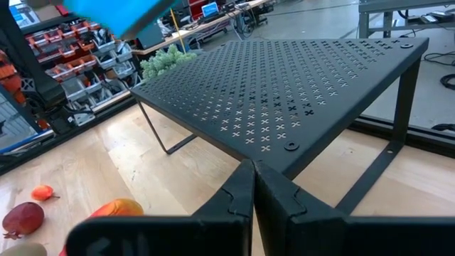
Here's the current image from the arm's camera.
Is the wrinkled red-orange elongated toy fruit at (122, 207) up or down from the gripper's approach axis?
Down.
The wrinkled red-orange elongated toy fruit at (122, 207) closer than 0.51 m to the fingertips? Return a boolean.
True
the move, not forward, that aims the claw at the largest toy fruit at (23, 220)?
0.326 m to the left, 0.196 m down.
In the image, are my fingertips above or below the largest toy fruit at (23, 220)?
Above.
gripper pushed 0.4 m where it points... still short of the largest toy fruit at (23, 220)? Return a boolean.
False
